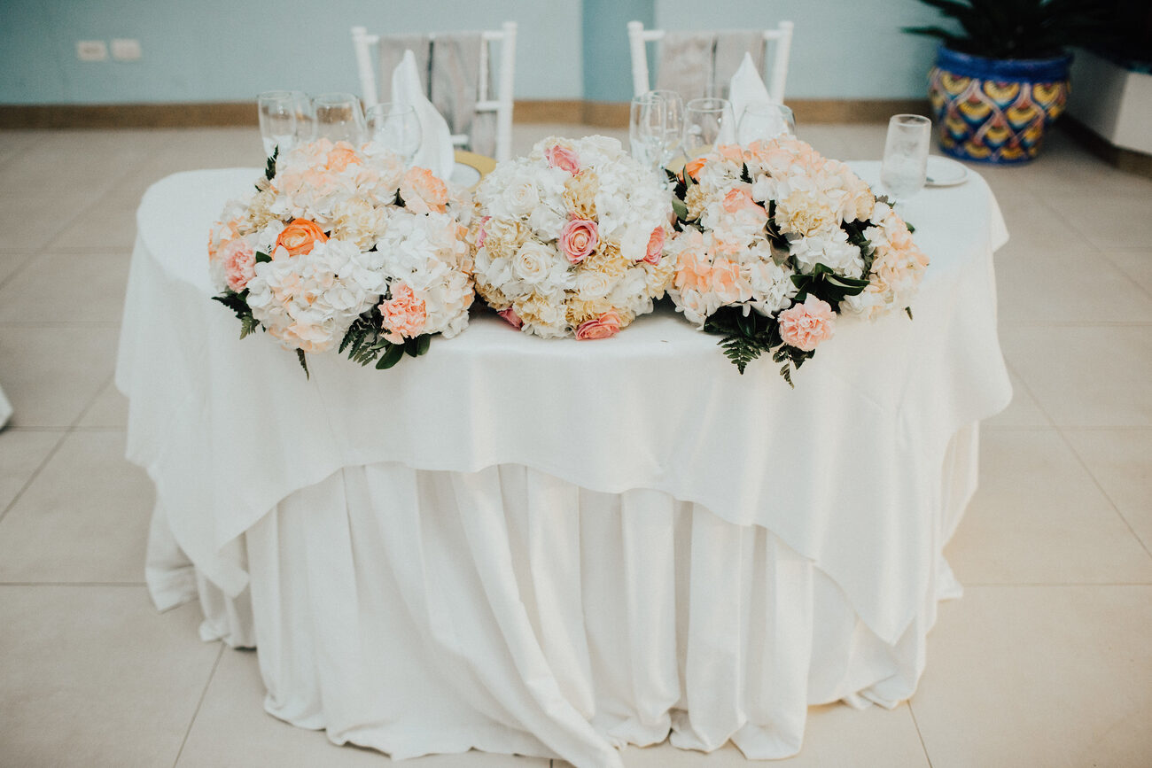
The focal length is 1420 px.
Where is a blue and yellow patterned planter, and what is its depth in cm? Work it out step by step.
Location: (995, 104)
Opposite edges: (933, 111), (1067, 96)
Span in the image = √((1067 - 933)² + (111 - 96)²) = 135 px
Actual span ≈ 44.6 cm
Depth = focal length · actual span / span in the image = 1420 · 44.6 / 135 = 469.1 cm
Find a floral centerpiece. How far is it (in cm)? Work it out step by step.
Location: (345, 254)
Opposite edges: (211, 234), (471, 277)
Span in the image = √((471 - 211)² + (277 - 234)²) = 264 px
Actual span ≈ 38.5 cm
Depth = focal length · actual span / span in the image = 1420 · 38.5 / 264 = 207.1 cm
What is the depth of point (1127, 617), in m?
2.685
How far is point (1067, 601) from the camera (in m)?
2.726
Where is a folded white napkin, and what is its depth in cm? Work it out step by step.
Location: (427, 118)
Opposite edges: (401, 58), (447, 177)
Span in the image = √((447 - 401)² + (177 - 58)²) = 128 px
Actual span ≈ 24.1 cm
Depth = focal length · actual span / span in the image = 1420 · 24.1 / 128 = 267.4 cm
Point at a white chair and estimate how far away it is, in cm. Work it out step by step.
Location: (483, 93)
Opposite edges: (356, 56), (511, 92)
Span in the image = √((511 - 356)² + (92 - 56)²) = 159 px
Actual span ≈ 38.1 cm
Depth = focal length · actual span / span in the image = 1420 · 38.1 / 159 = 340.3 cm
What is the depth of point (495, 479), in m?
2.229
